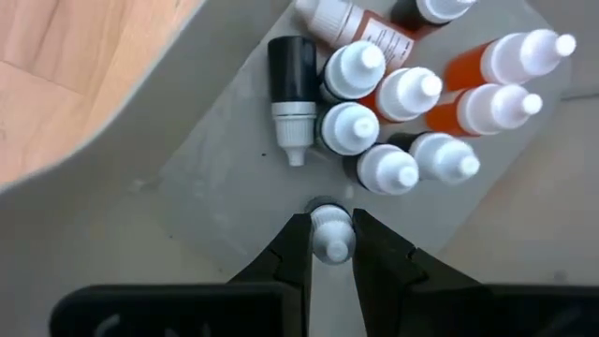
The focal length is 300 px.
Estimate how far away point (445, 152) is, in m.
0.095
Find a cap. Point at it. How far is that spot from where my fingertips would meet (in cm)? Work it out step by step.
Where the fingertips would meet: pixel (329, 222), depth ~ 10.9 cm
Cap: pixel (350, 127), depth ~ 9.3 cm
Ahead = object depth - fingertip depth = 9.3 - 10.9 = -1.6 cm
Right of the fingertips ~ 0.5 cm
Down from the fingertips ~ -3.2 cm
Straight-line distance = sqrt(ahead**2 + right**2 + down**2) = sqrt((-1.6)**2 + 0.5**2 + (-3.2)**2) = 3.6 cm
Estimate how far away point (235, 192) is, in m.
0.127
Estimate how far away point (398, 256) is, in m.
0.069
